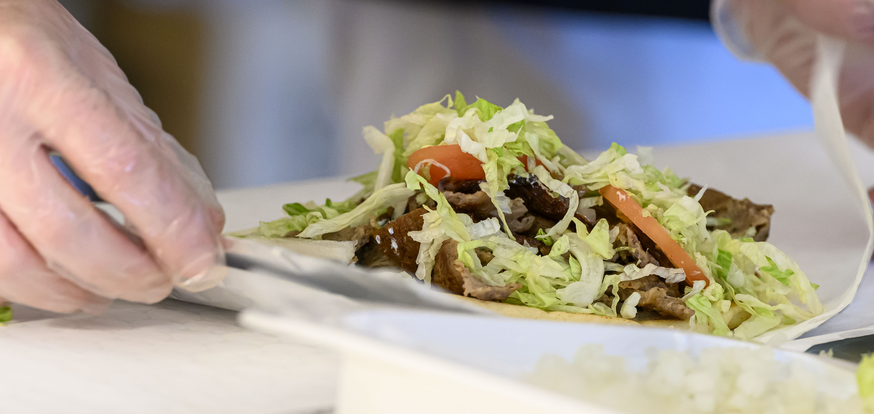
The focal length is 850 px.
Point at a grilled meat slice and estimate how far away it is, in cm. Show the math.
Position in the image: (463, 277)
Edge pixels: (435, 260), (505, 299)
Size in the image = sqrt((505 - 435)^2 + (299 - 260)^2) = 80 px
True size ≈ 2.6 cm
Depth = focal length * true size / size in the image = 850 * 2.6 / 80 = 27.6 cm
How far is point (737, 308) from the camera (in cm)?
29.5
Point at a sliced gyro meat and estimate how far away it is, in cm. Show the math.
Position in the image: (735, 214)
Edge pixels: (687, 193), (769, 229)
Size in the image = sqrt((769 - 687)^2 + (229 - 193)^2) = 90 px
True size ≈ 3.7 cm
Depth = focal length * true size / size in the image = 850 * 3.7 / 90 = 34.9 cm
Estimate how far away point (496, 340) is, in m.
0.20
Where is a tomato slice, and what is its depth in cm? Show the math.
Position in the image: (654, 232)
Edge pixels: (606, 186), (709, 284)
Size in the image = sqrt((709 - 606)^2 + (284 - 186)^2) = 142 px
True size ≈ 5.0 cm
Depth = focal length * true size / size in the image = 850 * 5.0 / 142 = 29.9 cm
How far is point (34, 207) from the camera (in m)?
0.23
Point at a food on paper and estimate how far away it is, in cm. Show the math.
Position in the image: (555, 228)
Edge pixels: (284, 206), (813, 285)
Size in the image = sqrt((813 - 284)^2 + (285 - 206)^2) = 535 px
True size ≈ 19.0 cm
Depth = focal length * true size / size in the image = 850 * 19.0 / 535 = 30.2 cm
